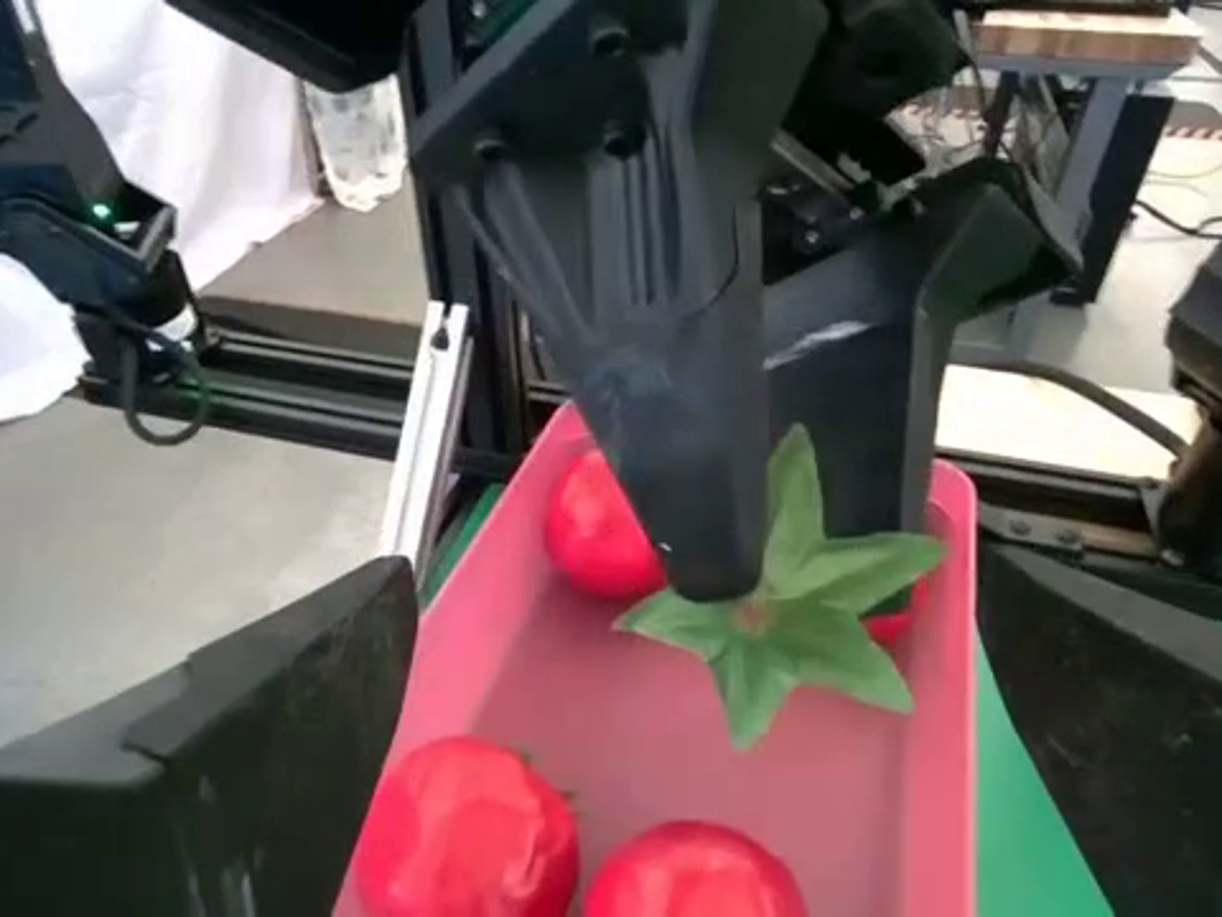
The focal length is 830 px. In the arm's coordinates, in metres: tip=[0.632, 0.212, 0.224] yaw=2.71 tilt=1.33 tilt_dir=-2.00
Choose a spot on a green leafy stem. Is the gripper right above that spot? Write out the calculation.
Green leafy stem: pixel (793, 612)
Spot straight below the gripper: (679, 646)
Error right in the image ≈ 0.015 m
Error up in the image ≈ 0.003 m
Image right, in the arm's axes = (cos(yaw), sin(yaw)) = (cos(2.71), sin(2.71)) = (-0.908, 0.418)
Image up, in the arm's axes = (-sin(yaw), cos(yaw)) = (-0.418, -0.908)
Move = error right × image right + error up × image up = 0.015 × (-0.908, 0.418) + 0.003 × (-0.418, -0.908) = (-0.015, 0.004) m
New position = tip + move = (0.632, 0.212) + (-0.015, 0.004) = (0.617, 0.216) m
Length of the move = √((-0.015)² + 0.004²) = 0.016 m
Lined up (within 0.02 m)? 0.016 < 0.02, so yes
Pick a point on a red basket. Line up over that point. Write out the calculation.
Red basket: pixel (632, 701)
Spot straight below the gripper: (679, 646)
Error right in the image ≈ 0.000 m
Error up in the image ≈ 0.152 m (measured parallel to the ground, though from here the point appears below the landing spot)
Image right, in the arm's axes = (cos(yaw), sin(yaw)) = (cos(2.71), sin(2.71)) = (-0.908, 0.418)
Image up, in the arm's axes = (-sin(yaw), cos(yaw)) = (-0.418, -0.908)
Move = error right × image right + error up × image up = 0.000 × (-0.908, 0.418) + 0.152 × (-0.418, -0.908) = (-0.064, -0.138) m
New position = tip + move = (0.632, 0.212) + (-0.064, -0.138) = (0.568, 0.074) m
Length of the move = √((-0.064)² + (-0.138)²) = 0.152 m
Lined up before the move (within 0.02 m)? 0.152 ≥ 0.02, so no
